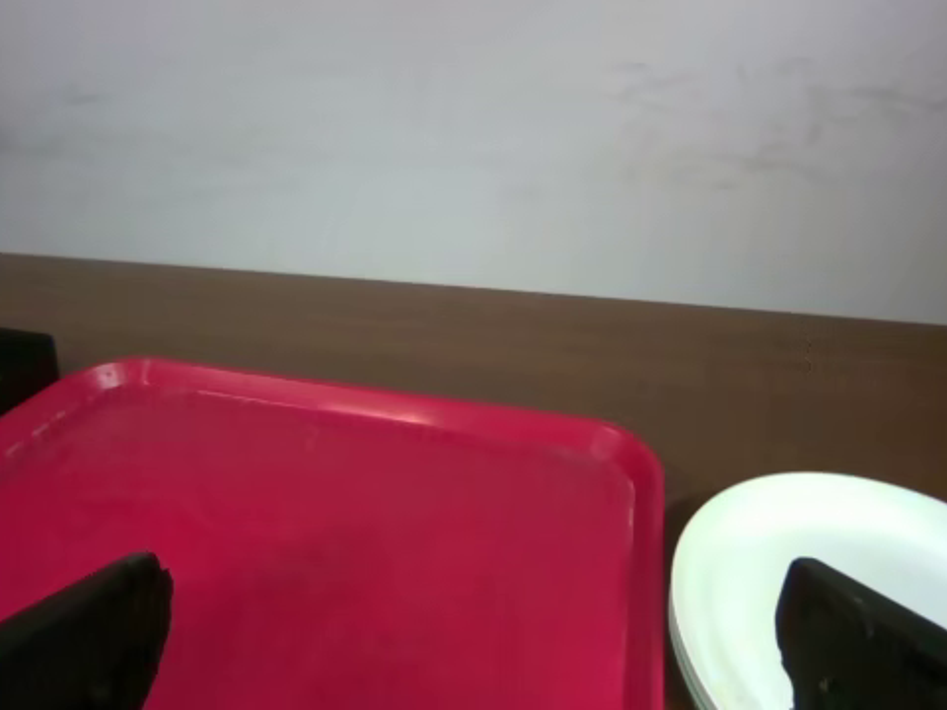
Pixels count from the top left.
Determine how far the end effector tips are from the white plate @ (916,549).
31.5 cm.
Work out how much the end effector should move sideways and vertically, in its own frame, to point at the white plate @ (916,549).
Right: 21.9 cm, then down: 14.6 cm.
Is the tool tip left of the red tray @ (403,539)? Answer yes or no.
No.
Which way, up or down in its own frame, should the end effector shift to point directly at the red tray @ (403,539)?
Down.
